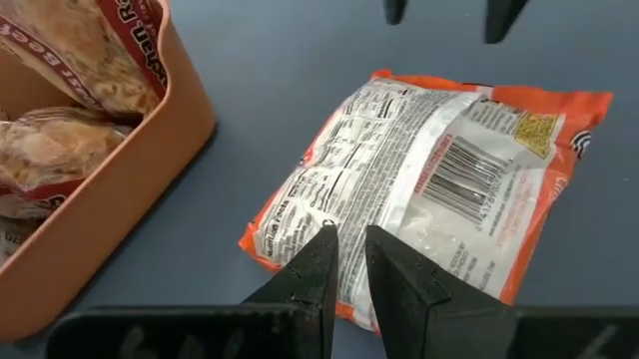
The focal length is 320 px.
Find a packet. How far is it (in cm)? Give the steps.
Pixel: (440, 159)
Endpoints: (322, 129), (538, 236)
Span in pixels = sqrt((538 - 322)^2 + (236 - 129)^2) = 241 px
Physical span: about 9.9 cm
Depth = focal length * physical span / span in pixels = 320 * 9.9 / 241 = 13.1 cm
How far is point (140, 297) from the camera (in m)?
0.174
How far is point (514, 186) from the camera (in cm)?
11.9
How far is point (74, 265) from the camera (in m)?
0.168
